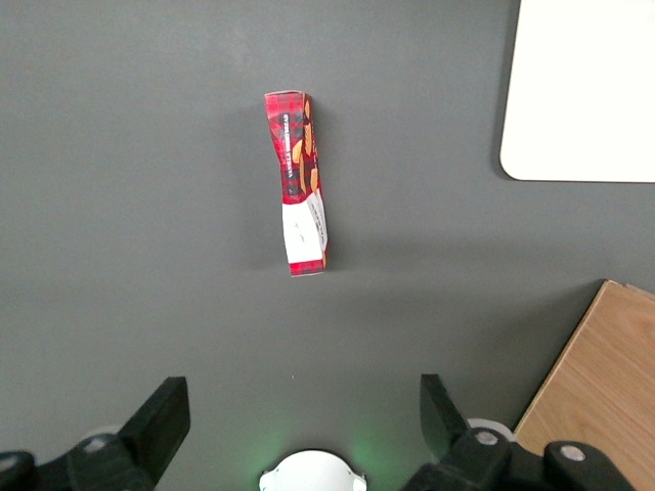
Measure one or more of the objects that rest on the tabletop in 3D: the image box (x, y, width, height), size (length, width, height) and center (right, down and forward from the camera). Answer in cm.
1. red snack packet: [265, 91, 63, 185]; [21.0, 5.0, 10.6]; [-3.2, -7.8, 50.1] cm

